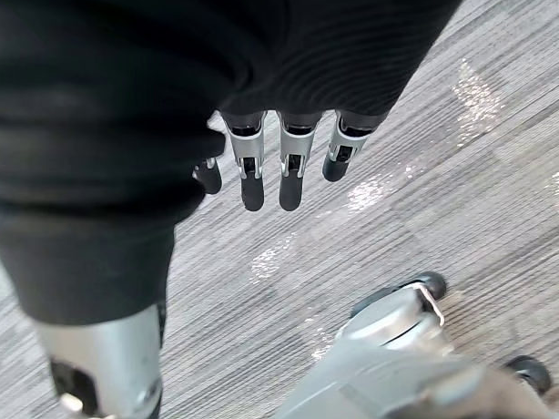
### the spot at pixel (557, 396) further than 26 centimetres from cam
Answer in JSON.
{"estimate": true}

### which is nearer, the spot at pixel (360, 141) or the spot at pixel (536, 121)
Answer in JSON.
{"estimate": "spot at pixel (360, 141)"}

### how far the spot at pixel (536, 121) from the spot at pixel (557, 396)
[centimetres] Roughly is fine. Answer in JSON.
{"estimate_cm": 47}

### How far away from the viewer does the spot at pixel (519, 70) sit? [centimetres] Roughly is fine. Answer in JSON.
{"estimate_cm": 53}

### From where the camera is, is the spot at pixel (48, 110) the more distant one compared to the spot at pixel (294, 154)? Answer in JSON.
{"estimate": false}

